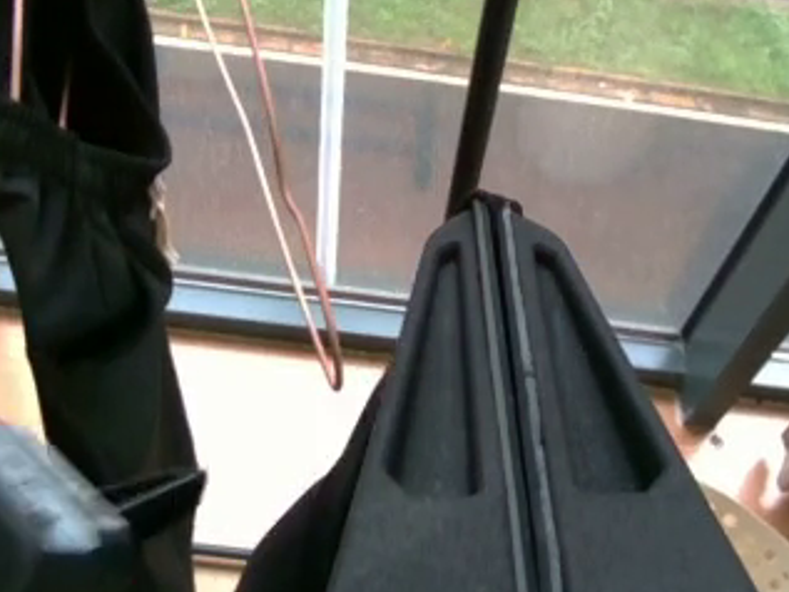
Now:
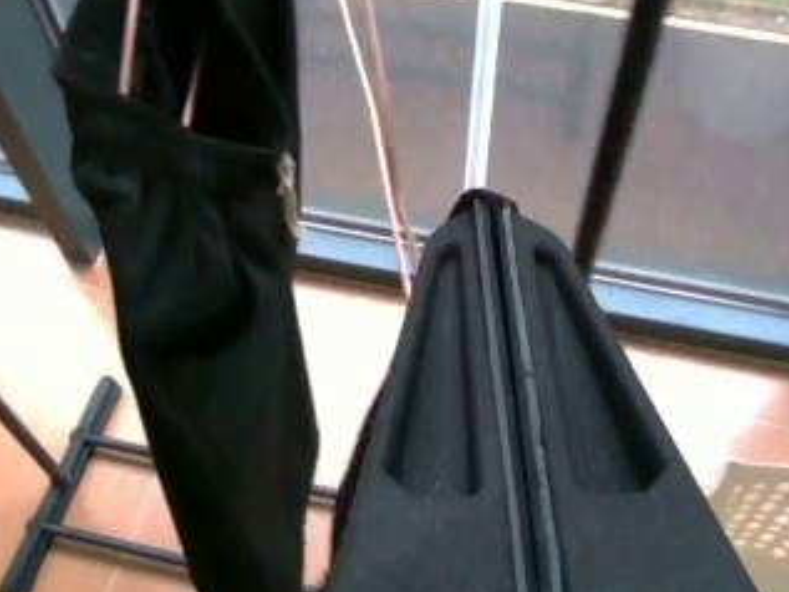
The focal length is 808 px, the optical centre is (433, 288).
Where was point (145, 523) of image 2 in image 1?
out of view
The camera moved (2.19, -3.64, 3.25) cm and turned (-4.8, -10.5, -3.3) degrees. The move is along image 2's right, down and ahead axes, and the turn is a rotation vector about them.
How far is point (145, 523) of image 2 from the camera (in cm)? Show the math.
Match in image 1: out of view, so can't triangulate
Depth by eye ≈ 120.7 cm
